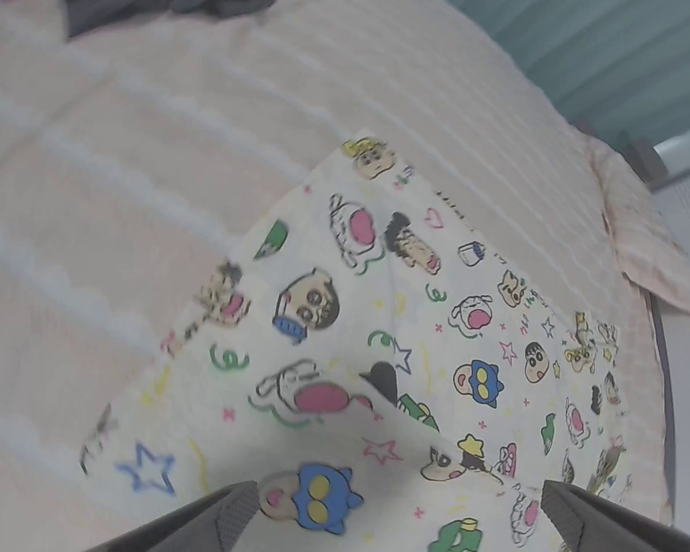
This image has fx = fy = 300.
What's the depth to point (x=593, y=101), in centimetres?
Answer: ~106.5 centimetres.
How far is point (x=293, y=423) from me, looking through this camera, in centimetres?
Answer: ~15.1 centimetres.
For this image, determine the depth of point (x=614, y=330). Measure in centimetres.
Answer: ~37.9 centimetres.
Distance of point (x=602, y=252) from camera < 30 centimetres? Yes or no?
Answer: No.
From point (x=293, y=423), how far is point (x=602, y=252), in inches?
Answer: ~28.6 inches.
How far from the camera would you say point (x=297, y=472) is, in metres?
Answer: ~0.138 metres.
